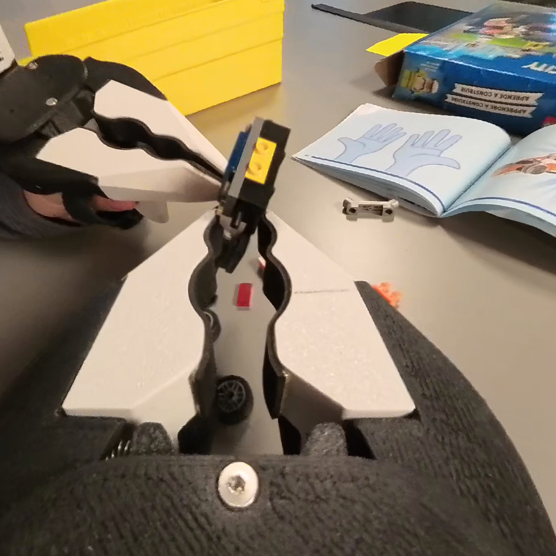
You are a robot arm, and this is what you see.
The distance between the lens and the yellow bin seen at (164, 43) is 31.3 centimeters.
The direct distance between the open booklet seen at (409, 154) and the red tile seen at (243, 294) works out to 16.7 centimeters.
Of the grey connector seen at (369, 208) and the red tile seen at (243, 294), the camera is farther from the grey connector.
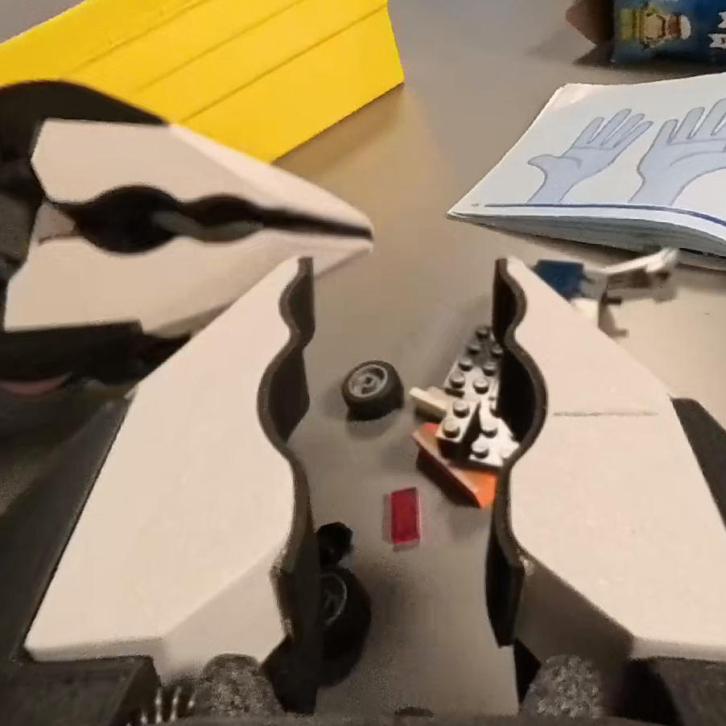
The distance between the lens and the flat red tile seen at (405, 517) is 19.3 centimeters.
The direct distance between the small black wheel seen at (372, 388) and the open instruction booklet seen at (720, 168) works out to 14.7 centimeters.
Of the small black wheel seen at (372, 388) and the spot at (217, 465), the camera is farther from the small black wheel seen at (372, 388).
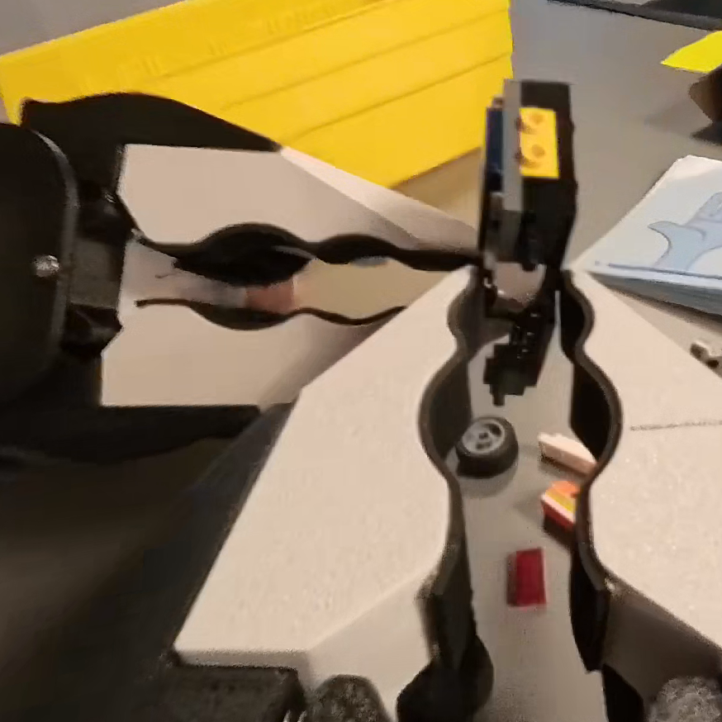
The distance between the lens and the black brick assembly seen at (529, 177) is 10.4 centimeters.
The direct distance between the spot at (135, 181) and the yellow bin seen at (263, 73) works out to 19.6 centimeters.
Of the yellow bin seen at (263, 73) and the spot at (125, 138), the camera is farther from the yellow bin seen at (263, 73).
